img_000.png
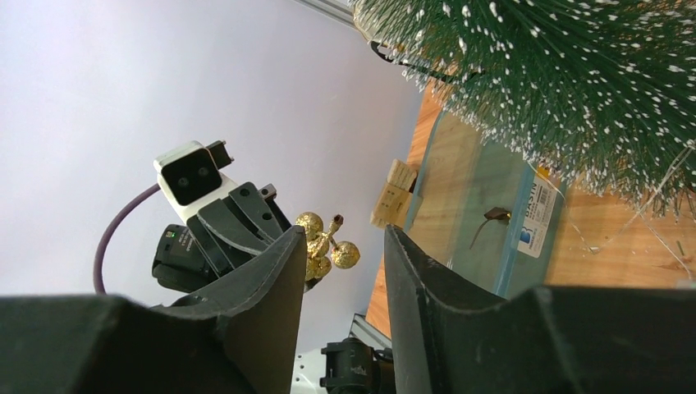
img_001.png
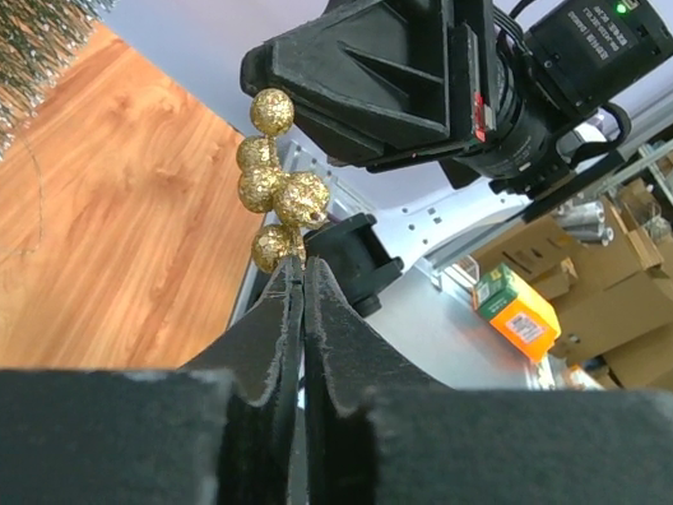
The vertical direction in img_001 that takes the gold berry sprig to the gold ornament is up.
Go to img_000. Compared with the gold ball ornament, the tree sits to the right in the photo.
